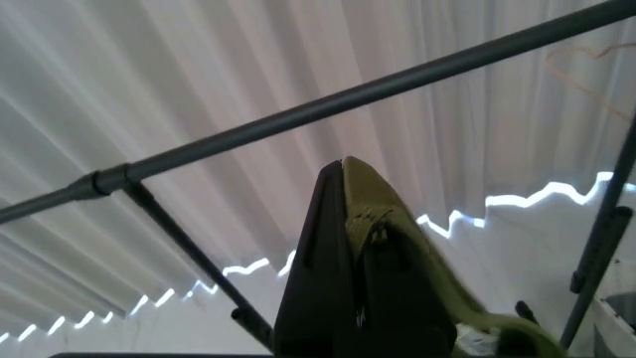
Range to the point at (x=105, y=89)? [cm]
101.0 cm.

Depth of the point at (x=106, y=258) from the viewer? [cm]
151.6 cm.

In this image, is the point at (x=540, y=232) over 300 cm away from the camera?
No.

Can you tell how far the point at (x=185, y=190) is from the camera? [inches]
51.7 in.

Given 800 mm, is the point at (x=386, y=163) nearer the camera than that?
No.

